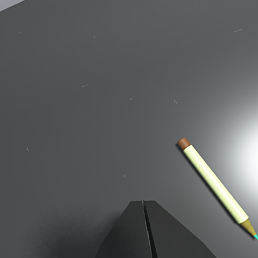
depth at the pen located at [217, 186] (metres) ... 0.220
measured distance pixel [135, 33] to the pen located at [217, 186] (metres) ... 0.206
depth to pixel [88, 132] (metres) ... 0.281
pixel [221, 117] distance to camera (metres) ... 0.245
estimated depth of pixel [135, 33] (metres) ... 0.301
lens-to-pixel [146, 18] distance (metres) ... 0.303
pixel [192, 131] z distance from camera (metres) ... 0.249
